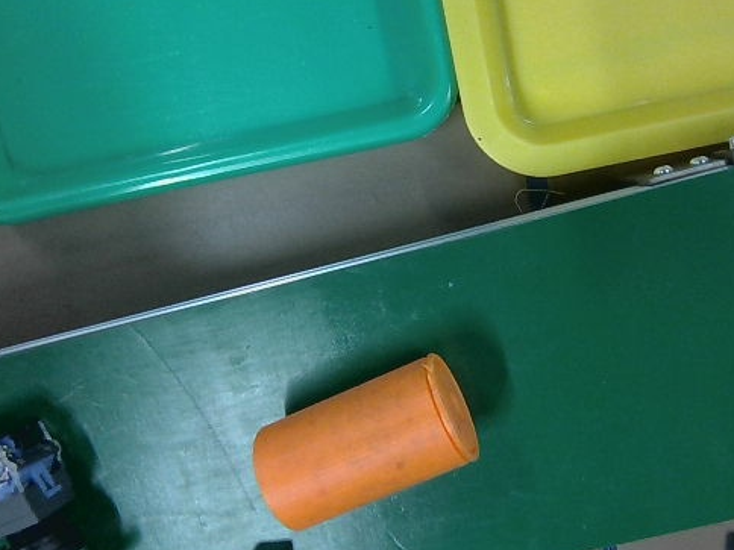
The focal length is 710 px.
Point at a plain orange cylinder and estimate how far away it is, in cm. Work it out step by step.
Position in the image: (398, 431)
Endpoints: (261, 489), (465, 402)
Apparent size = sqrt((465 - 261)**2 + (489 - 402)**2) = 222 px
Real size ~ 8.6 cm
Distance from the camera = focal length * real size / apparent size = 710 * 8.6 / 222 = 27.5 cm
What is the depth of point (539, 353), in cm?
29.7
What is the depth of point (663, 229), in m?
0.285
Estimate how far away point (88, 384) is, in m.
0.306
